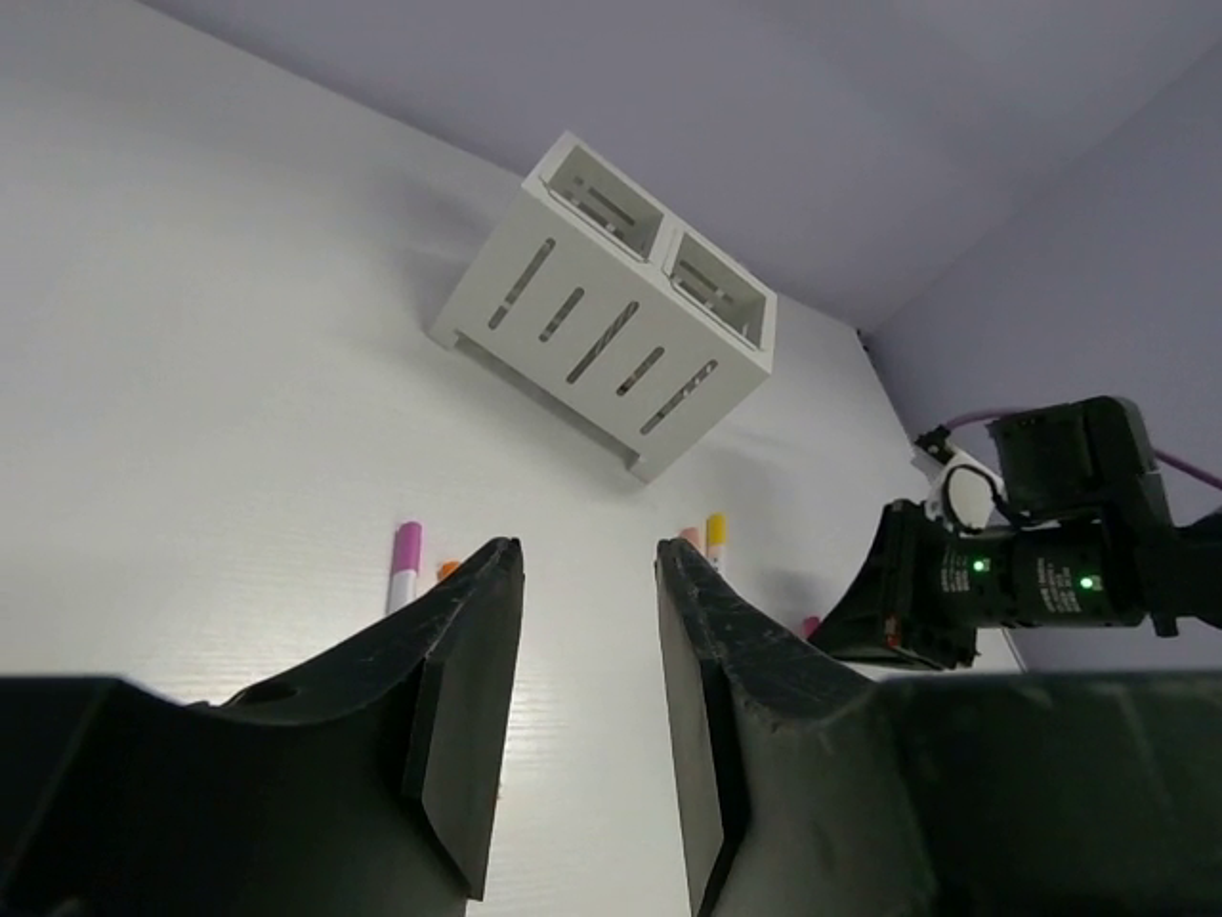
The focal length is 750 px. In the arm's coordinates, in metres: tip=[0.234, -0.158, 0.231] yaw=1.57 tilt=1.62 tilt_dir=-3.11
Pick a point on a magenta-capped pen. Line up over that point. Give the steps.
Magenta-capped pen: pixel (405, 562)
Going straight down, the gripper lands at: (278, 842)
Error right in the picture: about 0.023 m
Error up in the picture: about 0.137 m
Picture right, in the arm's axes = (cos(yaw), sin(yaw)) = (cos(1.57), sin(1.57)) = (0.001, 1.000)
Picture up, in the arm's axes = (-sin(yaw), cos(yaw)) = (-1.000, 0.001)
Move = error right * picture right + error up * picture up = 0.023 * (0.001, 1.000) + 0.137 * (-1.000, 0.001) = (-0.137, 0.023) m
Target = tip + move = (0.234, -0.158) + (-0.137, 0.023) = (0.097, -0.135) m
Distance to move = sqrt((-0.137)^2 + 0.023^2) = 0.139 m
Lined up before the move (within 0.02 m)? 0.139 >= 0.02, so no
